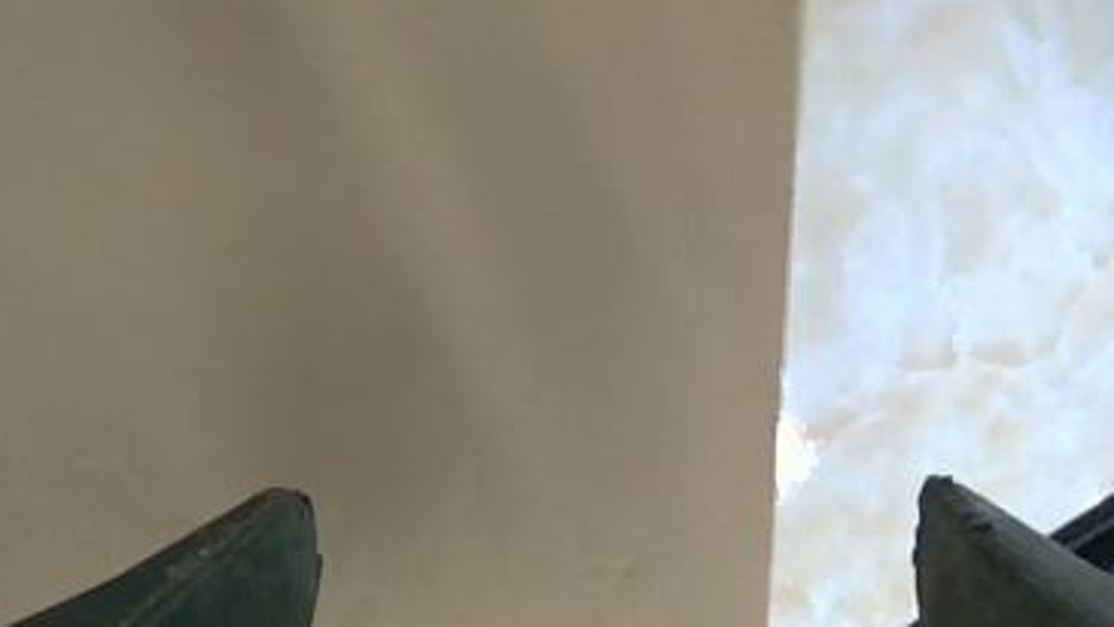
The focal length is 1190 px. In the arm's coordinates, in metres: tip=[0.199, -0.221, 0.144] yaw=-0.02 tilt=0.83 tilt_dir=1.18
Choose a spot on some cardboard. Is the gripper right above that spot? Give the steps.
Cardboard: at (238, 47)
Going straight down, the gripper lands at: (454, 418)
Offset right in the picture ≈ -0.036 m
Offset up in the picture ≈ 0.070 m
Picture right, in the arm's axes = (cos(yaw), sin(yaw)) = (cos(-0.02), sin(-0.02)) = (1.000, -0.020)
Picture up, in the arm's axes = (-sin(yaw), cos(yaw)) = (0.020, 1.000)
Move = offset right · picture right + offset up · picture up = -0.036 · (1.000, -0.020) + 0.070 · (0.020, 1.000) = (-0.035, 0.071) m
New position = tip + move = (0.199, -0.221) + (-0.035, 0.071) = (0.164, -0.150) m
Distance to move = √((-0.035)² + 0.071²) = 0.079 m
Lined up (within 0.02 m)? 0.079 ≥ 0.02, so no
